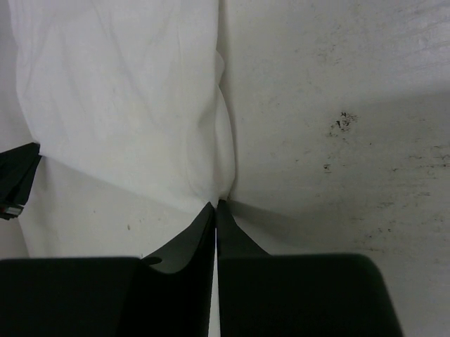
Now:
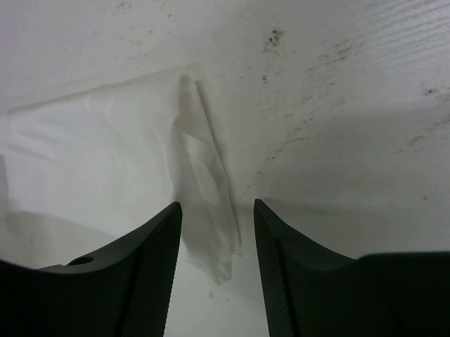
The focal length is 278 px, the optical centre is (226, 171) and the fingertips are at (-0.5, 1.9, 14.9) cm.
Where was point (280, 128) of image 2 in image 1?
[344, 230]
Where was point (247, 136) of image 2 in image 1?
[298, 228]
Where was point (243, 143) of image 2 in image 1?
[293, 234]
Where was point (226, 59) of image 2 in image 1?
[276, 134]
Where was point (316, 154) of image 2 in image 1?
[393, 272]
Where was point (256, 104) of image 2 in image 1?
[313, 193]
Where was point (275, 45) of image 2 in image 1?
[344, 130]
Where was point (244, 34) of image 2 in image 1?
[302, 110]
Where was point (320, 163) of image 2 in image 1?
[398, 285]
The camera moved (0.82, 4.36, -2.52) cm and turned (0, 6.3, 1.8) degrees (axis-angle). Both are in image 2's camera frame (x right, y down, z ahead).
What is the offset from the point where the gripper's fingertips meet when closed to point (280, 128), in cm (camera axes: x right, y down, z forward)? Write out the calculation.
In image 1: (344, 230)
Lens distortion: small
With the camera's turn undone = (344, 230) rotated by (0, -6.3, -1.8) degrees = (311, 225)
Shift in y = 225 - 128 = 97 px
Pixels from centre = 225 - 171 = 54 px
Depth = (focal length × move down - pixels from centre × move ahead) / shift = (278 × 4.36 - 54 × (-2.52)) / 97 = (1212.08 - (-136.08)) / 97 = 1348.16 / 97 = 13.9 cm
Right of the camera = (x - centre x) × depth / focal length = (280 - 226) × 13.9 / 278 = 2.7 cm
Down from the camera = (y - centre y) × depth / focal length = (128 - 171) × 13.9 / 278 = -2.2 cm
From the fingertips = (right, down, depth) - fingertips = (2.7, -2.2, 13.9) - (-0.5, 1.9, 14.9) = (3.2, -4.1, -1.0) cm
Is that point where the fingertips would close? no
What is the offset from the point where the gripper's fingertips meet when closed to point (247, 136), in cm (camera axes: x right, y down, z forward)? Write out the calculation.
In image 1: (298, 228)
Lens distortion: small
With the camera's turn undone = (298, 228) rotated by (0, -6.3, -1.8) degrees = (268, 225)
Shift in y = 225 - 136 = 89 px
Pixels from centre = 225 - 171 = 54 px
Depth = (focal length × move down - pixels from centre × move ahead) / shift = (278 × 4.36 - 54 × (-2.52)) / 89 = (1212.08 - (-136.08)) / 89 = 1348.16 / 89 = 15.1 cm
Right of the camera = (x - centre x) × depth / focal length = (247 - 226) × 15.1 / 278 = 1.1 cm
Down from the camera = (y - centre y) × depth / focal length = (136 - 171) × 15.1 / 278 = -1.9 cm
From the fingertips = (right, down, depth) - fingertips = (1.1, -1.9, 15.1) - (-0.5, 1.9, 14.9) = (1.6, -3.8, 0.2) cm
Is that point where the fingertips would close? no
